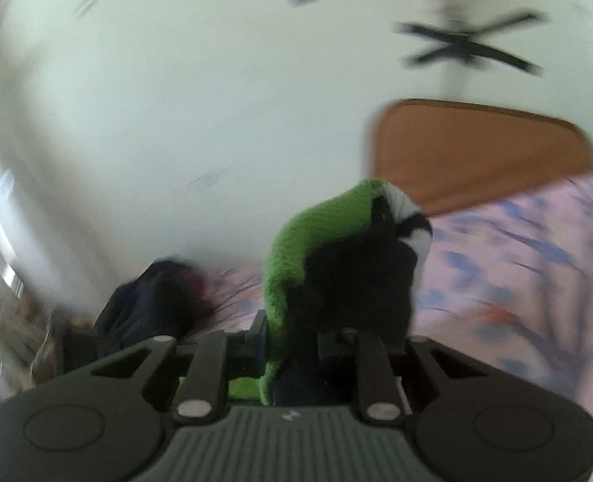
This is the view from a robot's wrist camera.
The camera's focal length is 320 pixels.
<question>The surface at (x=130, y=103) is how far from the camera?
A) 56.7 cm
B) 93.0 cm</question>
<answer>A</answer>
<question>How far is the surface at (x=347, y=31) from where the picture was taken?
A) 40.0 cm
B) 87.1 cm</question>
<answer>A</answer>
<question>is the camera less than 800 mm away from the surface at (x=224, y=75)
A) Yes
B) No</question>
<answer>A</answer>
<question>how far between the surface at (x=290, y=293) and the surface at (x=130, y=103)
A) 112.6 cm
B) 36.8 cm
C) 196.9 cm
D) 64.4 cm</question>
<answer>D</answer>
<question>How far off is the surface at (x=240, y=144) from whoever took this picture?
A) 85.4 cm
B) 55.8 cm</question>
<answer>B</answer>
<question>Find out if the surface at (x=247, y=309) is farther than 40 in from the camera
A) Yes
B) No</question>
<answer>B</answer>
